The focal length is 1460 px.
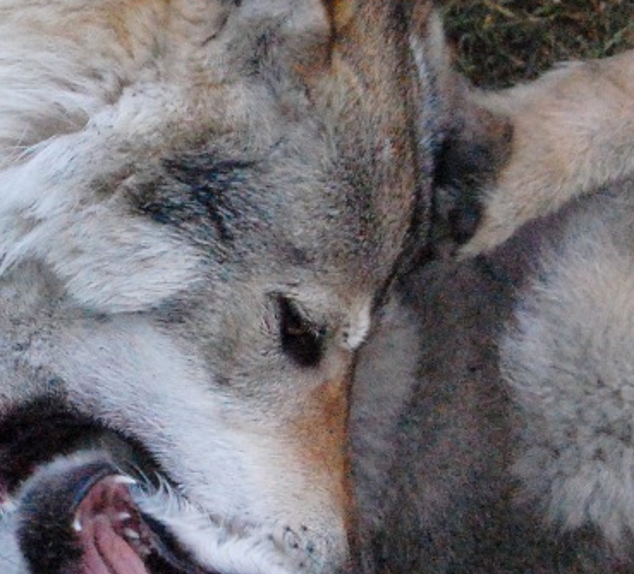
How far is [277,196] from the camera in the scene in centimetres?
241

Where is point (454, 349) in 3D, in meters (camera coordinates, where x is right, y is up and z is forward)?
(0.31, -0.14, 3.37)

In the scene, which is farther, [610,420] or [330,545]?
[610,420]

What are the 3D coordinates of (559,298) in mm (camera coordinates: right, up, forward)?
(566, -27, 3452)

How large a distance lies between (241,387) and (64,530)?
477 millimetres

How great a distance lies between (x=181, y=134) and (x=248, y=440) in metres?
0.57

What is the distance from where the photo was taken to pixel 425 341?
332cm

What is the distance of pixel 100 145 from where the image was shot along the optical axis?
232 cm

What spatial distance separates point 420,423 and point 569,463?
36 centimetres

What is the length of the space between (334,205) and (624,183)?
121 centimetres

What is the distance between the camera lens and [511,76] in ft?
14.2

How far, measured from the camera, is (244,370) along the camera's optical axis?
8.35 feet

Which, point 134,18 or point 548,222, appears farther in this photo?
point 548,222

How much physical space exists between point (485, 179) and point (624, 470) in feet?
2.50

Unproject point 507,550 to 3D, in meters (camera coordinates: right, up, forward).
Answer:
(0.43, -0.59, 3.29)

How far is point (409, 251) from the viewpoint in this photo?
9.04 ft

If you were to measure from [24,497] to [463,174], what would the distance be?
3.68 feet

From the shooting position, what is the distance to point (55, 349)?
2.57m

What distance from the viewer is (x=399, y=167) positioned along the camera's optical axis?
257 cm

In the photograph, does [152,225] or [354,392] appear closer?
[152,225]

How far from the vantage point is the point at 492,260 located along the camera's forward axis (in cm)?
350

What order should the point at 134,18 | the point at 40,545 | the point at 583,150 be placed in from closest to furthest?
the point at 134,18 < the point at 40,545 < the point at 583,150

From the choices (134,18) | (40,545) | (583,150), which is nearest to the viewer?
(134,18)
